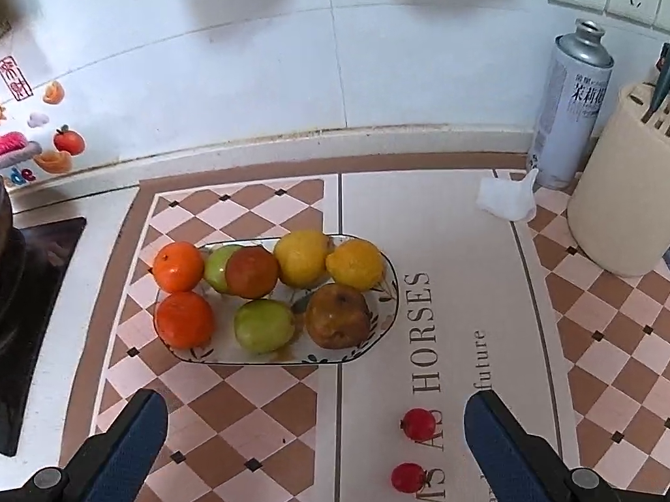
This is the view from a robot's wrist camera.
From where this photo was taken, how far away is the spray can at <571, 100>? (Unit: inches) 14.8 in
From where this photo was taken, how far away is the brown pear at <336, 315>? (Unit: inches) 14.4 in
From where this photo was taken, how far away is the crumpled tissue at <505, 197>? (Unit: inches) 19.1 in
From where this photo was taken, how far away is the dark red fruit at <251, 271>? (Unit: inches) 15.3 in
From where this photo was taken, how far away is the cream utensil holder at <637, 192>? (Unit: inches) 12.6 in
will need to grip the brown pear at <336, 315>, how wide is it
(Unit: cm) 6.2 cm
